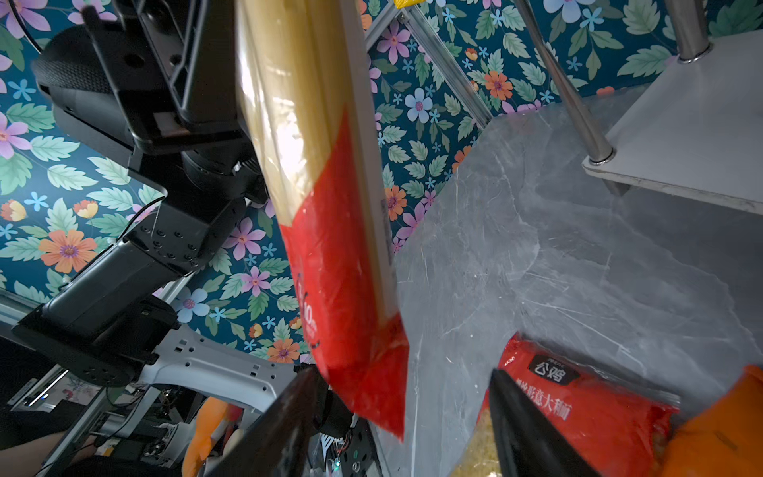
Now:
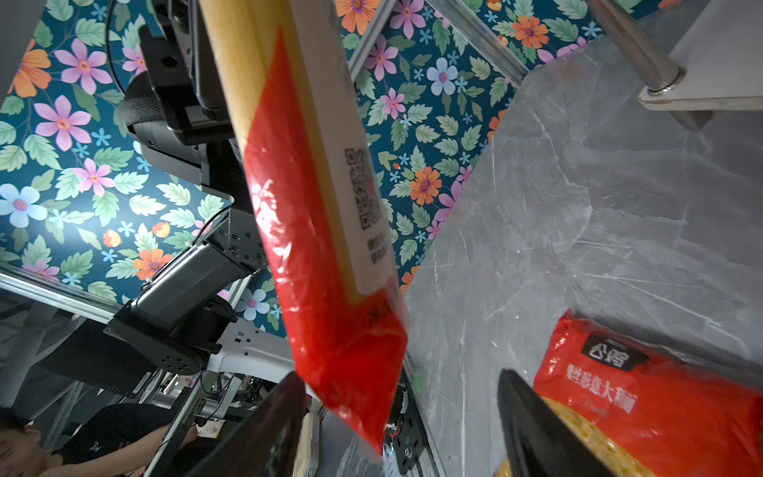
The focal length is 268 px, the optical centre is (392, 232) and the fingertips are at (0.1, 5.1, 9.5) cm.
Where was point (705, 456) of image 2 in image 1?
[618, 452]
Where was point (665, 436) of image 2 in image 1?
[590, 437]
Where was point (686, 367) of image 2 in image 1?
[606, 382]
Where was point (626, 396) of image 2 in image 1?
[563, 405]
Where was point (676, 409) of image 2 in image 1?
[599, 416]
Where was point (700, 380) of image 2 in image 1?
[616, 393]
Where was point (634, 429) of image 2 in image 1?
[568, 433]
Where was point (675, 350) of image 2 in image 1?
[598, 369]
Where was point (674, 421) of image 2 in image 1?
[598, 426]
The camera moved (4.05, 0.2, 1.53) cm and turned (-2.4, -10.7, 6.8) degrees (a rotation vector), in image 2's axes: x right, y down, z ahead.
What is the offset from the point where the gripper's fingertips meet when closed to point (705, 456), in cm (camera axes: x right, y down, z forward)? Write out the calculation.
Same point in image 1: (618, 452)
Lens distortion: small
With the camera's turn undone = (618, 452) rotated by (2.4, 10.7, -6.8) degrees = (741, 442)
Shift in x = 741 - 705 = 36 px
Pixels from centre = 741 - 392 = 349 px
Depth = (focal length * move right - pixels from centre * move ahead) / shift = (268 * 4.05 - 349 * 1.53) / 36 = (1085.4 - 533.97) / 36 = 551.43 / 36 = 15.3 cm
Right of the camera: about 17.9 cm
Down from the camera: about 12.1 cm
From the fingertips = (right, down, depth) - fingertips = (17.9, 12.1, 15.3) - (0.1, 5.1, 9.5) = (17.8, 7.0, 5.8) cm
Would closing now pinch that exact spot? no
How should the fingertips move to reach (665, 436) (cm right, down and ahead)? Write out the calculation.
Same point in image 1: (590, 437)
Lens distortion: small
With the camera's turn undone = (590, 437) rotated by (2.4, 10.7, -6.8) degrees = (700, 424)
Shift in x = 700 - 665 = 35 px
Pixels from centre = 700 - 392 = 308 px
Depth = (focal length * move right - pixels from centre * move ahead) / shift = (268 * 4.05 - 308 * 1.53) / 35 = (1085.4 - 471.24) / 35 = 614.16 / 35 = 17.5 cm
Right of the camera: about 17.8 cm
Down from the camera: about 12.6 cm
From the fingertips = (right, down, depth) - fingertips = (17.8, 12.6, 17.5) - (0.1, 5.1, 9.5) = (17.7, 7.5, 8.0) cm
Would closing now pinch that exact spot? no
